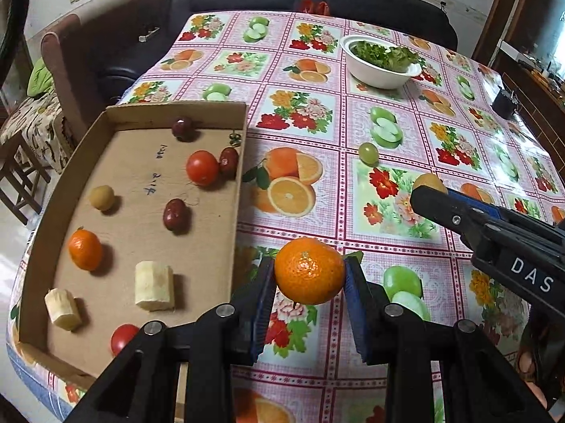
The breadth of the orange mandarin at [309, 277] is about 3.2 cm.
The orange mandarin at [309, 277] is at a depth of 10.2 cm.
The red tomato at [122, 339] and the orange mandarin at [309, 277] sit about 14.0 cm from each other.
The distance from the camera to the red tomato at [122, 339] is 11.1 cm.
